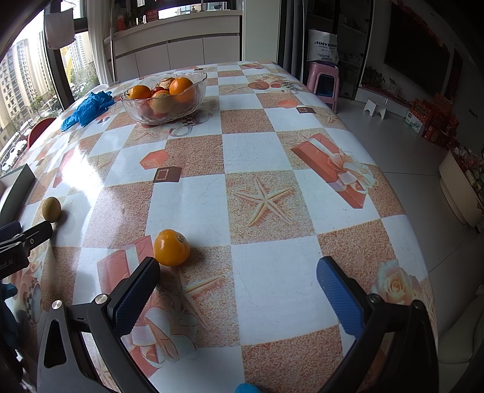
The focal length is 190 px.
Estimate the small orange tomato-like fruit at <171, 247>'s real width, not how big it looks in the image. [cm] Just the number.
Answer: 2.3
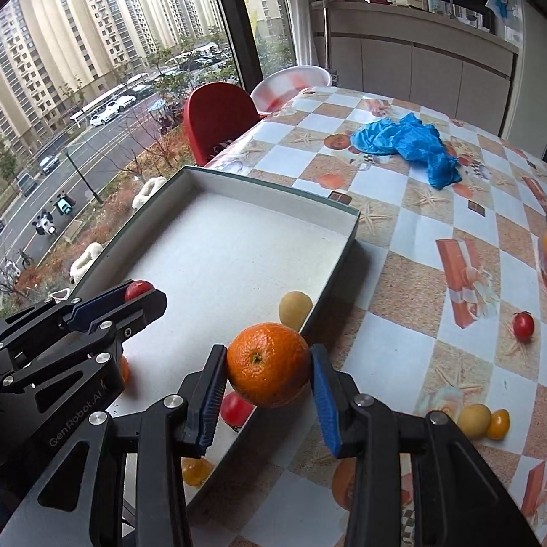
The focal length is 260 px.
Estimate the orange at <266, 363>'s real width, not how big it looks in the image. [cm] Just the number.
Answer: 3.5
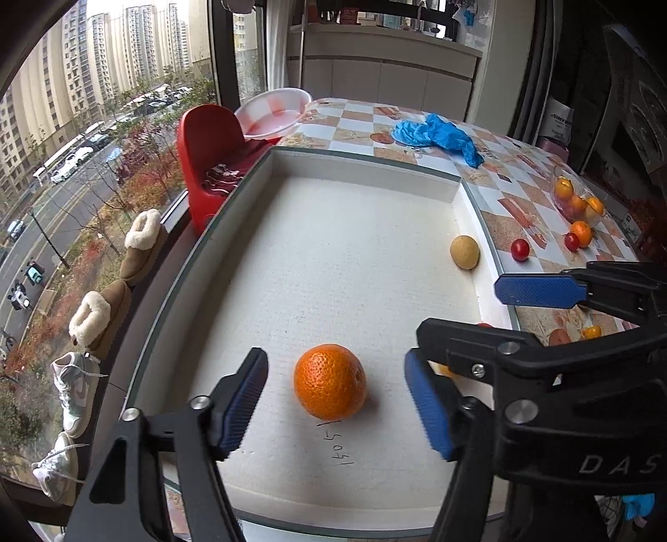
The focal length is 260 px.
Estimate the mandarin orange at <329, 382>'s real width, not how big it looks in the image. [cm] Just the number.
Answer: 3.2
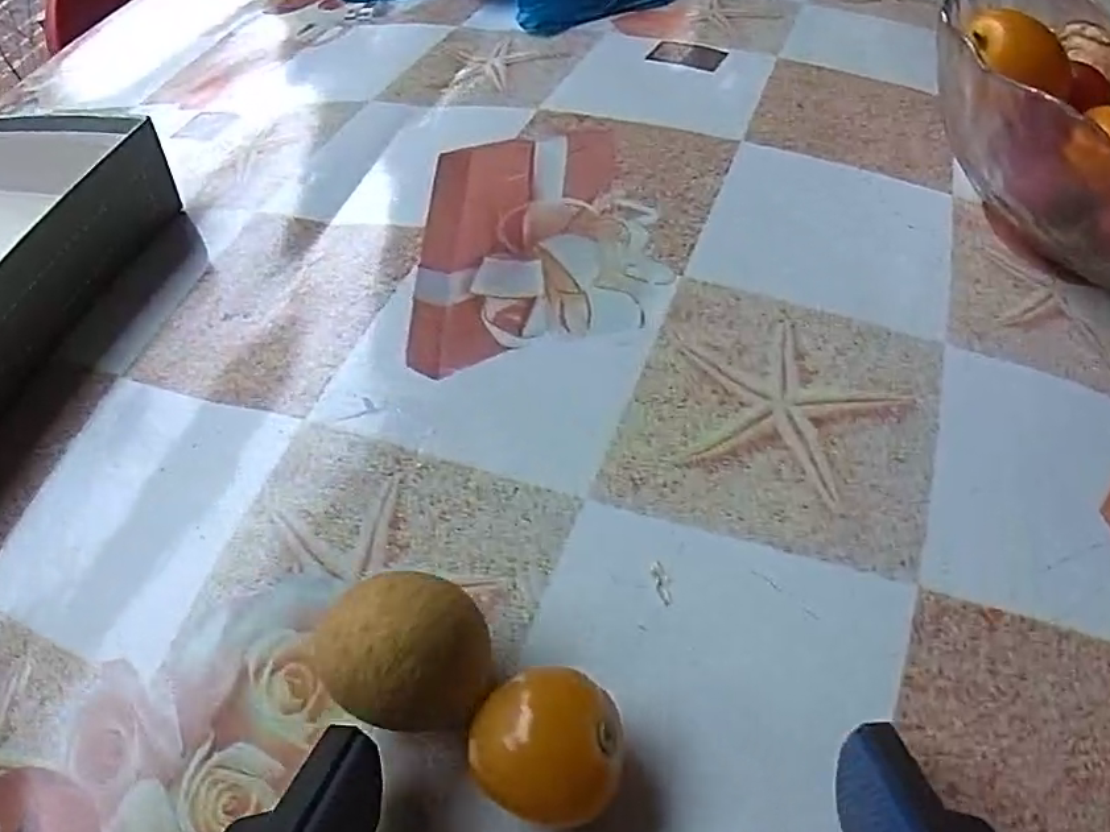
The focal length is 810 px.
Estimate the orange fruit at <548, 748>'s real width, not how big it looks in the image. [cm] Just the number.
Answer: 2.3
